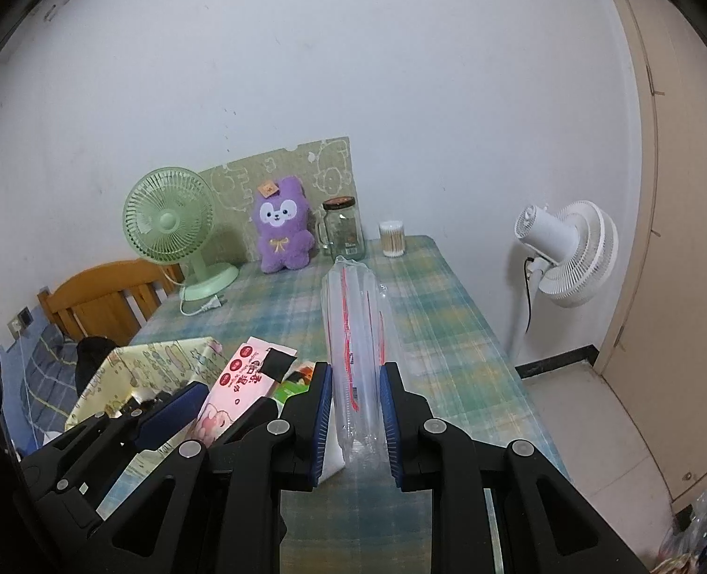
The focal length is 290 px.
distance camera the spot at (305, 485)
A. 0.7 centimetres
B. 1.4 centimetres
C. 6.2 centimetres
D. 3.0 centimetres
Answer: C
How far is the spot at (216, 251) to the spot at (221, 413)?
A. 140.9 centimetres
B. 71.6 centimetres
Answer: B
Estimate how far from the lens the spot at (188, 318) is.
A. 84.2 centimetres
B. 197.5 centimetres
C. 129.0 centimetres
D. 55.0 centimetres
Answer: D
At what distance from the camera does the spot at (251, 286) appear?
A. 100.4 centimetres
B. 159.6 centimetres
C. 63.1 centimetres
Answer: C
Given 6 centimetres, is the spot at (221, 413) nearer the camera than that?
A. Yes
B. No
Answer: B
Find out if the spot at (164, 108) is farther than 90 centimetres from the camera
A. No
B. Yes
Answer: A
